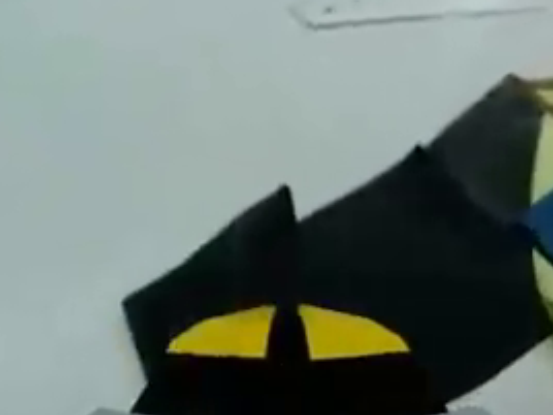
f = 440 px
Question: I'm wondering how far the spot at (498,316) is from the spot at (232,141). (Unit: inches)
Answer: Best guess: 7.9 inches.

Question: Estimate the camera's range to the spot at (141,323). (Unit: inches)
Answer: It's 8.4 inches away.

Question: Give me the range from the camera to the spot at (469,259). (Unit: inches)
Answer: Somewhere near 9.1 inches.

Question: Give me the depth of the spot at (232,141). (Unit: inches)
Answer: 11.6 inches or so.

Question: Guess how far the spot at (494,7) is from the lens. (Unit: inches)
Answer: Somewhere near 16.3 inches.

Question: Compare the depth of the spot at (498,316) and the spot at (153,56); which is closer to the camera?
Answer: The spot at (498,316).

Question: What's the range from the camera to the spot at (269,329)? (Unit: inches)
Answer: 4.1 inches, roughly.

